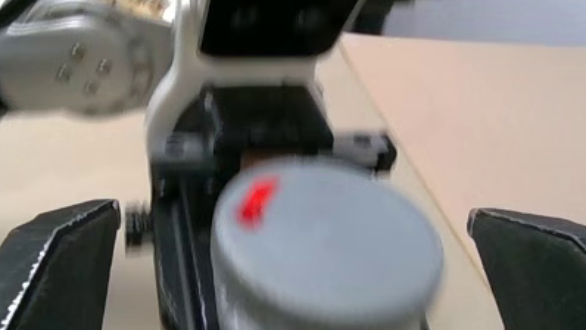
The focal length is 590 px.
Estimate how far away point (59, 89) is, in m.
0.242
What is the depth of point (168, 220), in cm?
16.2
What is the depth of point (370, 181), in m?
0.127
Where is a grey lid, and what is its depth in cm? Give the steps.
Location: (337, 252)
Opposite edges: (218, 202), (436, 287)
Apparent span = sqrt((436 - 218)**2 + (287 - 202)**2) = 234 px
Actual span ~ 4.5 cm
Distance = focal length * actual span / apparent span = 590 * 4.5 / 234 = 11.3 cm
